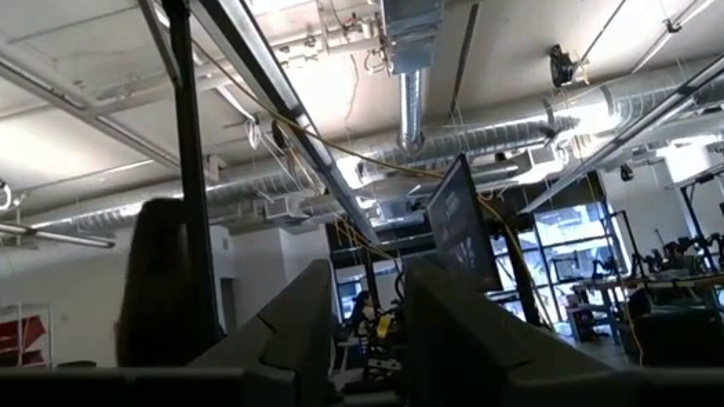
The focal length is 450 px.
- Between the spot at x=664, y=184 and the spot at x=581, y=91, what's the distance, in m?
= 1.87
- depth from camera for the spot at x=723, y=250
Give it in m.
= 4.12
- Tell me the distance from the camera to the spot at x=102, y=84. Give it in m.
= 2.85
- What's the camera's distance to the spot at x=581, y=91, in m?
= 4.18
